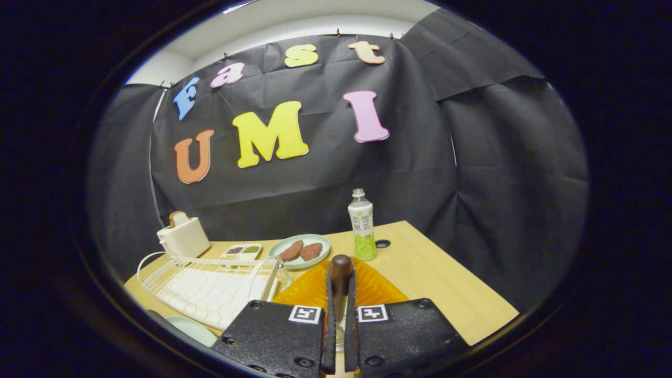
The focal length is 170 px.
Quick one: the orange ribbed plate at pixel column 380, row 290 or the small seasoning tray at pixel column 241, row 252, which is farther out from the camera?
The small seasoning tray
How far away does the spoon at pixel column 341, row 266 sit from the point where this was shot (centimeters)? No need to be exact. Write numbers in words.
Eleven centimetres
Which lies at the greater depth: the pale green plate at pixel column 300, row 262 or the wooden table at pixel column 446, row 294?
The pale green plate
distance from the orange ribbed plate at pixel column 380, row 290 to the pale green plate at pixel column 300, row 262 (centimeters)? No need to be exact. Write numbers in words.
Forty-one centimetres
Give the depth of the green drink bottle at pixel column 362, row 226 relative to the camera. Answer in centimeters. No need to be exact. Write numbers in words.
Thirty-nine centimetres
